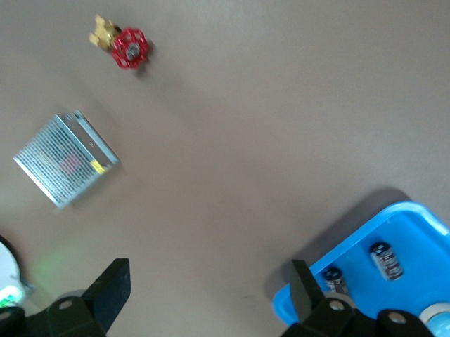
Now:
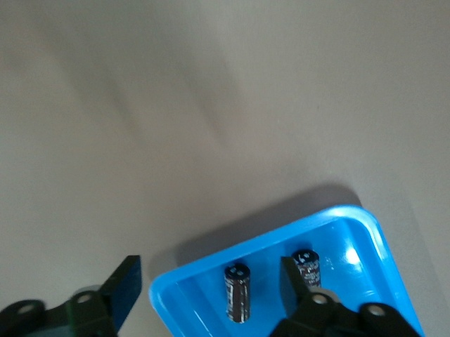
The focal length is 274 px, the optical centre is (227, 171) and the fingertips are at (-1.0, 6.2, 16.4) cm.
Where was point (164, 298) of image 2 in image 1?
[287, 309]
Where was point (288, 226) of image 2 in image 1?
[359, 231]
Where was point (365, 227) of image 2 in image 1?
[418, 215]
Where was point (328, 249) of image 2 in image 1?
[397, 237]
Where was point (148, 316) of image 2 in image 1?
[278, 329]
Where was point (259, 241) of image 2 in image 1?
[341, 247]
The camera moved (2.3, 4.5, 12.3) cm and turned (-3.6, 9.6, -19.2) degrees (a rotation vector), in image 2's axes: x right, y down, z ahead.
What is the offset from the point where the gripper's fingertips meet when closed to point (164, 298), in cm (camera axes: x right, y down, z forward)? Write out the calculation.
Same point in image 1: (287, 309)
Lens distortion: small
Without the rotation = (287, 309) rotated by (3.6, -9.6, 19.2) degrees = (196, 291)
Disparity in x = 196 - 164 = 32 px
Pixels from centre = 196 - 227 = -31 px
Depth = (focal length · move right - pixels from centre · move ahead) / disparity = (274 · 2.3 - (-31) · 12.3) / 32 = (630.2 - (-381.3)) / 32 = 1011.5 / 32 = 31.6 cm
Right of the camera ≈ -7.3 cm
Down from the camera ≈ 14.9 cm
Offset = (right, down, depth) - fingertips = (-7.3, 14.9, 31.6) - (-1.0, 6.2, 16.4) = (-6.3, 8.7, 15.2) cm
Between the fingers? no
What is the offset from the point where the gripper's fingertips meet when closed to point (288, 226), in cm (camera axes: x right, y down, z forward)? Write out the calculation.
Same point in image 1: (359, 231)
Lens distortion: small
Without the rotation = (359, 231) rotated by (3.6, -9.6, 19.2) degrees = (284, 240)
Disparity in y = 240 - 226 = 14 px
Pixels from centre = 240 - 171 = 69 px
Depth = (focal length · move down - pixels from centre · move ahead) / disparity = (274 · 4.5 - 69 · 12.3) / 14 = (1233 - 848.7) / 14 = 384.3 / 14 = 27.4 cm
Right of the camera = (x - centre x) · depth / focal length = (288 - 227) · 27.4 / 274 = 6.1 cm
Down from the camera = (y - centre y) · depth / focal length = (226 - 171) · 27.4 / 274 = 5.5 cm
Offset = (right, down, depth) - fingertips = (6.1, 5.5, 27.4) - (-1.0, 6.2, 16.4) = (7.1, -0.7, 11.0) cm
Between the fingers? no
